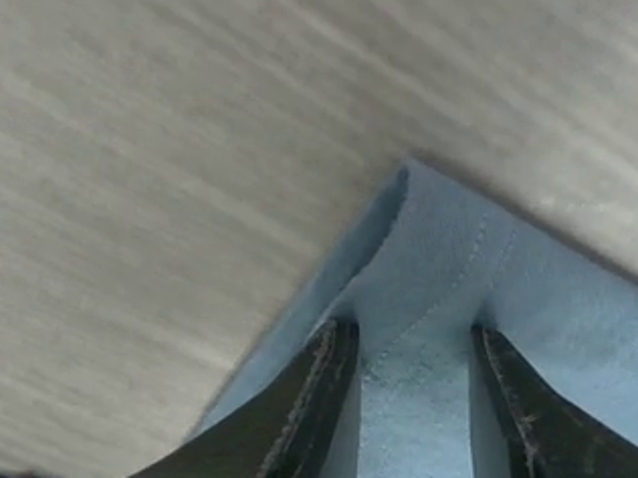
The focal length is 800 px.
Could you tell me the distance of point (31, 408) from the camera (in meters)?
0.16

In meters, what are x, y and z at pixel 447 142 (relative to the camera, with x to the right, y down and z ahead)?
(0.022, -0.017, 0.137)

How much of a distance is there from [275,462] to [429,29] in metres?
0.08

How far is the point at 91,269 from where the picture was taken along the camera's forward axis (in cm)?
14.9

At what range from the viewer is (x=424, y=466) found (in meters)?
0.18

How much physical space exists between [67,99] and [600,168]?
0.301 ft

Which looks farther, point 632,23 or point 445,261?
point 445,261

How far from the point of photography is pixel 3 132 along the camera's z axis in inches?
5.44

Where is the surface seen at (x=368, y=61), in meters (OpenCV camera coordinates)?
(0.008, -0.029, 0.132)

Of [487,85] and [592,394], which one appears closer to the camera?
[487,85]

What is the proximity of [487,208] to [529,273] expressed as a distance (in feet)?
0.06

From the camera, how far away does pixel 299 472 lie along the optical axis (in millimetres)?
82

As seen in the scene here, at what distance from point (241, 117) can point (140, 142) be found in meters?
0.02

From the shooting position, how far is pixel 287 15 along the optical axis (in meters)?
0.13

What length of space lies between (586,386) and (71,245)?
10.6cm

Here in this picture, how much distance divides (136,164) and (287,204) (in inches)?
1.04

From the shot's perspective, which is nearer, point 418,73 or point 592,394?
point 418,73

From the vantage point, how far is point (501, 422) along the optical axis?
0.312ft

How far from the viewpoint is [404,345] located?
0.520 feet

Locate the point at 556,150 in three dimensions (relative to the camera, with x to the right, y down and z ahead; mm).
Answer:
(42, -16, 137)

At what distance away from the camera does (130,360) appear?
0.517ft
